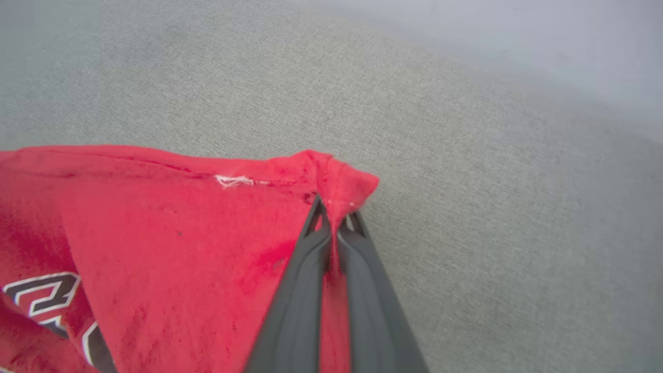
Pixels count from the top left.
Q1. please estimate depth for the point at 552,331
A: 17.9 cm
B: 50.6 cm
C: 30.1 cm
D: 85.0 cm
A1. A

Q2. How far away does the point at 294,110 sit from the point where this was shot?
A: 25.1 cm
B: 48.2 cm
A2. A

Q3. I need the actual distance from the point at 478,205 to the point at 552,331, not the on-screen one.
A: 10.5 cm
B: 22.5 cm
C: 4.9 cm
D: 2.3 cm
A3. A

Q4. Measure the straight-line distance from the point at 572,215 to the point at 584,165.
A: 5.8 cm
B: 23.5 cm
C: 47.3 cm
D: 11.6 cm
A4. A

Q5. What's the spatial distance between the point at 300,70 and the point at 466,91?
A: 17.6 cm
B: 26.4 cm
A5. A

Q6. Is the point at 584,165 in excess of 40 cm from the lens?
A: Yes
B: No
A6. B

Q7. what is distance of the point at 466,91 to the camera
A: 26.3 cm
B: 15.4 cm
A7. A

